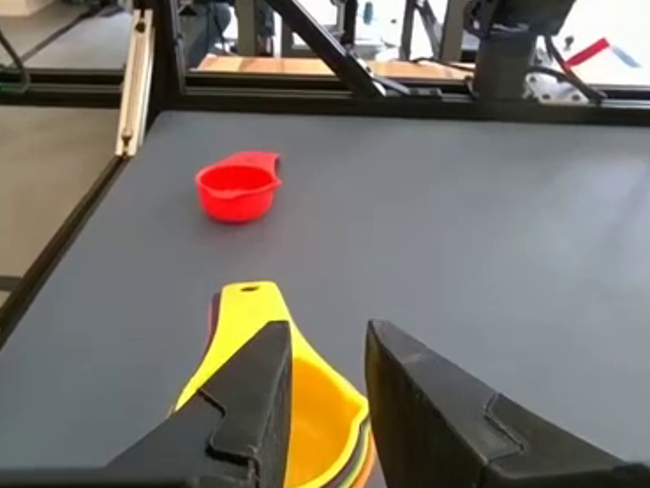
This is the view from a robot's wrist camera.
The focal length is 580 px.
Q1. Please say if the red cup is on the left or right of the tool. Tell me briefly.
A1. Hmm, left.

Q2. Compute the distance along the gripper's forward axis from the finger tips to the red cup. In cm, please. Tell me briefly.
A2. Around 32.2 centimetres to go.

